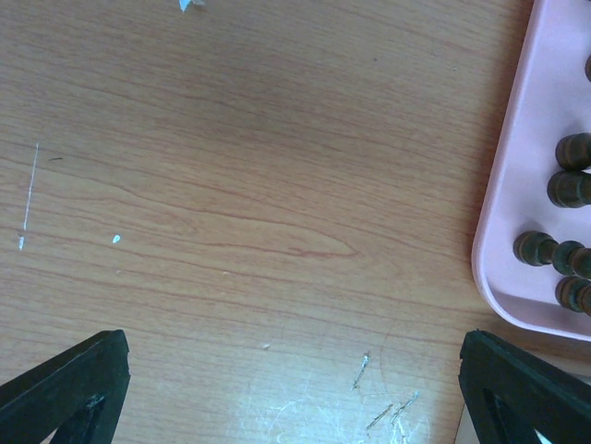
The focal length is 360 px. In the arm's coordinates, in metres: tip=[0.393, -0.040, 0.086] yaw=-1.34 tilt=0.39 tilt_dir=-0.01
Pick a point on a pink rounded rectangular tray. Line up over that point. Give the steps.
Pink rounded rectangular tray: pixel (548, 108)
Spot straight below the gripper: (279, 289)
Gap right in the image: about 0.125 m
Gap up in the image: about 0.084 m
Image right, in the arm's axes = (cos(yaw), sin(yaw)) = (cos(-1.34), sin(-1.34)) = (0.229, -0.973)
Image up, in the arm's axes = (-sin(yaw), cos(yaw)) = (0.973, 0.229)
Move = gap right * image right + gap up * image up = 0.125 * (0.229, -0.973) + 0.084 * (0.973, 0.229) = (0.110, -0.102) m
Goal = tip + move = (0.393, -0.040) + (0.110, -0.102) = (0.503, -0.142) m
Length of the move = sqrt(0.110^2 + (-0.102)^2) = 0.150 m
Lined up before the move (within 0.02 m)? 0.150 >= 0.02, so no
